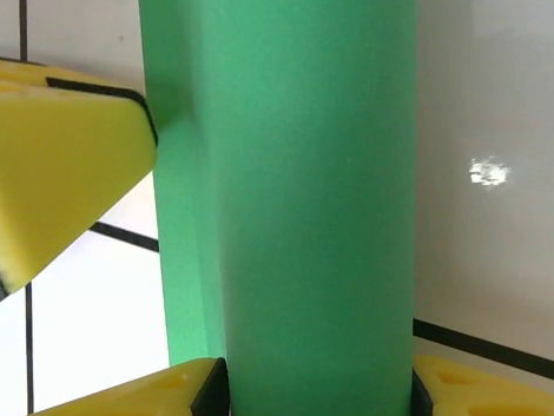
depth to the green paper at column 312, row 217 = 64 millimeters
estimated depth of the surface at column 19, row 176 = 81 millimeters
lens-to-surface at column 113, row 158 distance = 97 millimeters
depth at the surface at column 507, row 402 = 67 millimeters
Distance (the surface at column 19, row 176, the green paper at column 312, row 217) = 52 millimeters
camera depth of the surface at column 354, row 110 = 62 millimeters
